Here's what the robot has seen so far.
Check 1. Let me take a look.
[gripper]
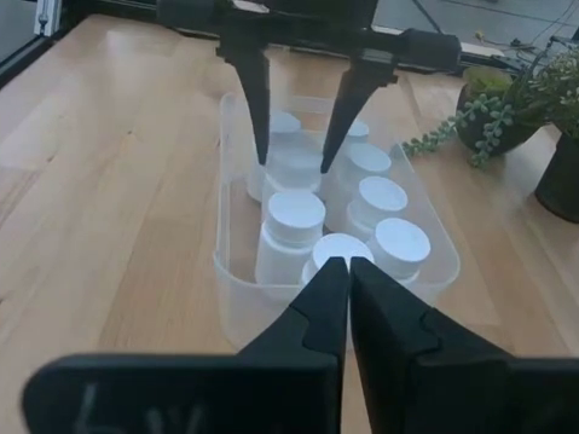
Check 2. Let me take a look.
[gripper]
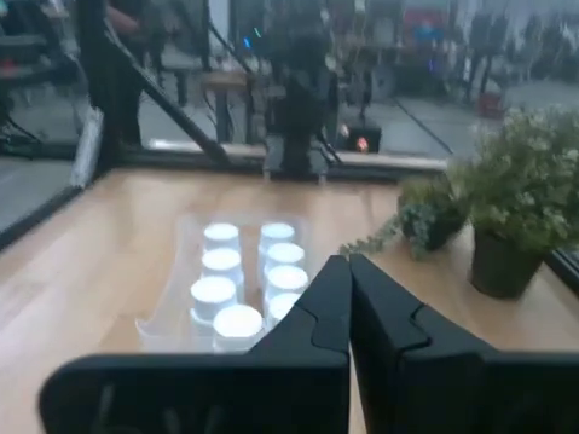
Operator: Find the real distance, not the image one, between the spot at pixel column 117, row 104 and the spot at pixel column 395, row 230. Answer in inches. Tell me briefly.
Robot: They're about 21.5 inches apart.
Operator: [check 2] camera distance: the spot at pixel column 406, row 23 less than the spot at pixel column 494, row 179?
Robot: No.
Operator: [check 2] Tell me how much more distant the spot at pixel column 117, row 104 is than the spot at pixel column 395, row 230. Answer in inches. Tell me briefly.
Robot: 7.2 inches farther.
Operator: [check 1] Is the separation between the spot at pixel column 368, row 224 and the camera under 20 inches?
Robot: Yes.
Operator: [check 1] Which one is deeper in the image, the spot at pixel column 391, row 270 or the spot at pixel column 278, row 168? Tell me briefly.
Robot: The spot at pixel column 278, row 168 is the more distant one.
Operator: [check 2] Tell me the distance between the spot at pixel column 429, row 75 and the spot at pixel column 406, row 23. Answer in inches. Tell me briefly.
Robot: My estimate is 23.7 inches.
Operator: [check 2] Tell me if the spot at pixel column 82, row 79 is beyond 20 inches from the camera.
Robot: Yes.
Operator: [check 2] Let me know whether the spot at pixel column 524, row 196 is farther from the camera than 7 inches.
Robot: Yes.
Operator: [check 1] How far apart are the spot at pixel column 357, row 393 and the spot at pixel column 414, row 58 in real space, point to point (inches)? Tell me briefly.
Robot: I'd say 8.2 inches.
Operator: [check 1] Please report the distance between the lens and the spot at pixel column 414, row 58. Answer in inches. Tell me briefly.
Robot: Close to 9.3 inches.
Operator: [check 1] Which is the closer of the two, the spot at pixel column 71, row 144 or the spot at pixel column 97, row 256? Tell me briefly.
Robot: The spot at pixel column 97, row 256 is nearer.
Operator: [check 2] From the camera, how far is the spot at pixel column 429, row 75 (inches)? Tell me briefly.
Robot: About 166.1 inches from the camera.
